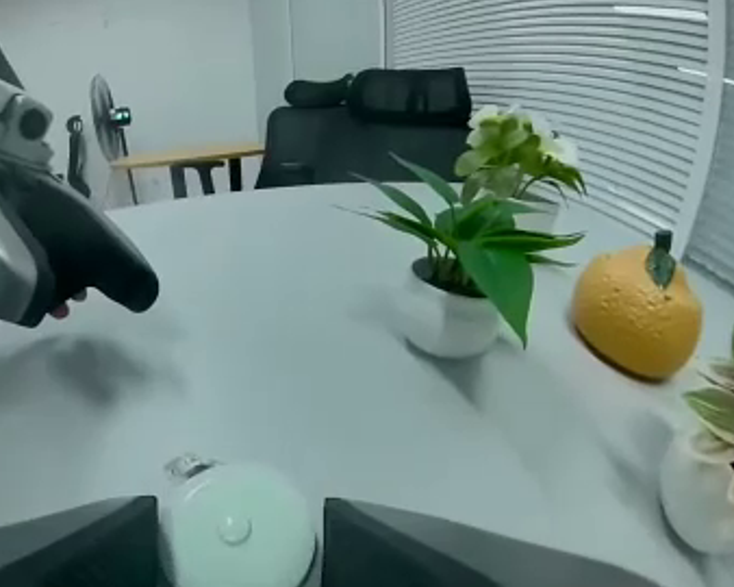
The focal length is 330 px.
shallower of the point at x=252, y=409 and the point at x=378, y=290 = the point at x=252, y=409
the point at x=92, y=168 depth estimate = 2432 mm
the point at x=120, y=416 depth value = 117 mm
Euclidean the point at x=378, y=290–the point at x=120, y=416 = 201 mm
distance from the point at x=339, y=320 to the point at x=92, y=168 = 3663 mm
measured depth of the point at x=94, y=253 = 135 mm
estimated depth of the point at x=109, y=59 = 2174 mm
est. distance the point at x=252, y=409 to the point at x=94, y=253 = 122 mm
